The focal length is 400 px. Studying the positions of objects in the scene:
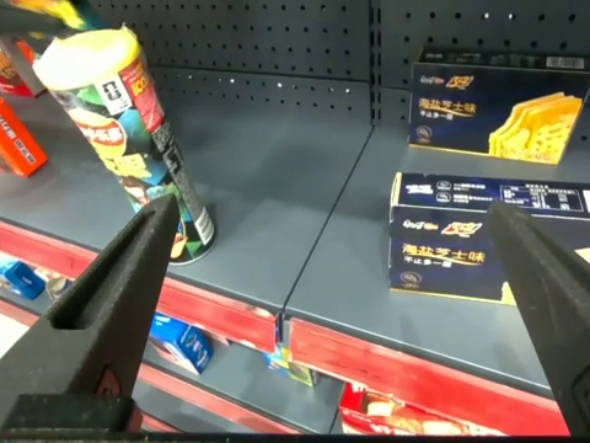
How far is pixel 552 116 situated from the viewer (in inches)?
15.13

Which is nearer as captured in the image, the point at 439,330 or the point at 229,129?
the point at 439,330

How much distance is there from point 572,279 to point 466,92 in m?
0.365

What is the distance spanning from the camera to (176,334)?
677mm

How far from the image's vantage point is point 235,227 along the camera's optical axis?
43.3cm

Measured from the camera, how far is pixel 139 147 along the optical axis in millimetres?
306

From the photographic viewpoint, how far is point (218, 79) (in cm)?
58.0

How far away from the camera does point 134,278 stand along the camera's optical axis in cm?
9.2

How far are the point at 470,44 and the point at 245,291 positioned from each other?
1.093 feet

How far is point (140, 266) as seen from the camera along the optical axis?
0.095 metres

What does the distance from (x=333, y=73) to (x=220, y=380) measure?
1.857 feet

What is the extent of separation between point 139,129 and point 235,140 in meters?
0.245

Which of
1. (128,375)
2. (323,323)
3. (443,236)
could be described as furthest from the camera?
(323,323)

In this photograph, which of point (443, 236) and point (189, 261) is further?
point (189, 261)

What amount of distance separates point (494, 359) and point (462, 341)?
0.082 feet

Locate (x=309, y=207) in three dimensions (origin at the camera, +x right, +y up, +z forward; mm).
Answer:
(15, 16, 435)

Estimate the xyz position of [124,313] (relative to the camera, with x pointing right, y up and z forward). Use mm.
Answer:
(-36, -19, 86)

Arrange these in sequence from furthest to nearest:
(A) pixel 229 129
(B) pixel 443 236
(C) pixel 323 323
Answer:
(A) pixel 229 129
(C) pixel 323 323
(B) pixel 443 236

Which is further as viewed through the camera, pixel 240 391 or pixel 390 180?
pixel 240 391

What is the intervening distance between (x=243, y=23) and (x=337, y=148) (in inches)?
7.50

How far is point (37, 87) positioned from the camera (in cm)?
70.6

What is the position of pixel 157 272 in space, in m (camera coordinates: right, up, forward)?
(-0.036, -0.013, 0.107)

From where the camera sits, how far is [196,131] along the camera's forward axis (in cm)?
57.1
